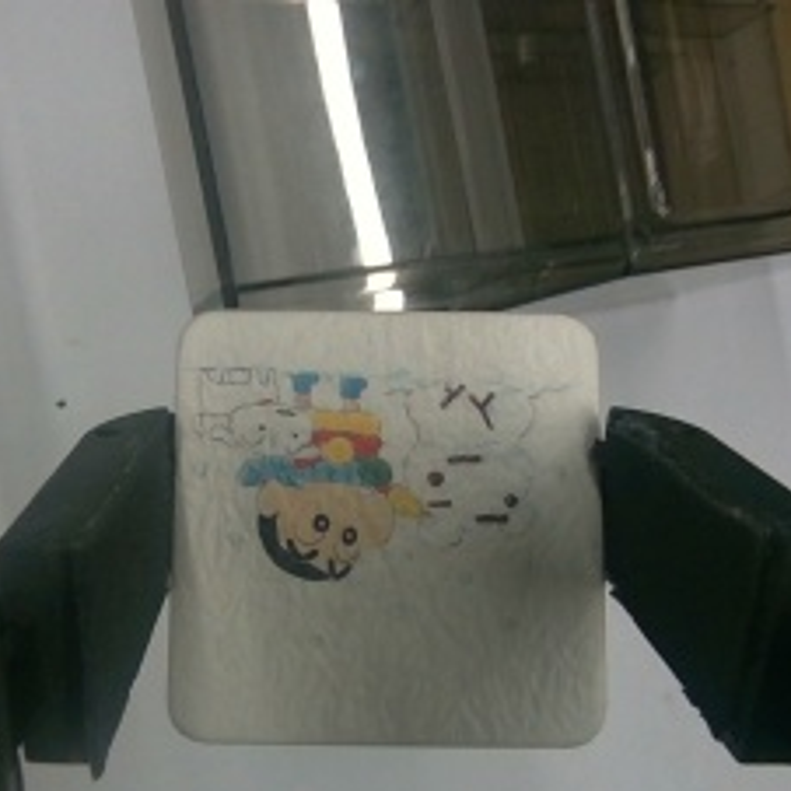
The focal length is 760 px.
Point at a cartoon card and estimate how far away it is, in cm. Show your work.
Pixel: (386, 593)
Opposite edges: (388, 316), (388, 743)
Apparent span = 743 − 316 = 427 px
Actual span ≈ 4.9 cm
Distance = focal length × actual span ÷ apparent span = 760 × 4.9 ÷ 427 = 8.7 cm
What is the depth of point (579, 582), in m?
0.09
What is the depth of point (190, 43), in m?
0.21
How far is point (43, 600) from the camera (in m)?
0.06
